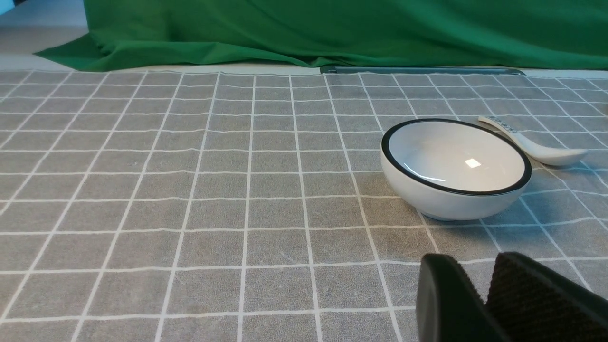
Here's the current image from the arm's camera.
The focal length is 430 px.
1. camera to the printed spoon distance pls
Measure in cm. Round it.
42 cm.
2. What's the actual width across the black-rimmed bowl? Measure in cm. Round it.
11 cm.
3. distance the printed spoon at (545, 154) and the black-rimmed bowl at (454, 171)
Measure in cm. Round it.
13 cm.
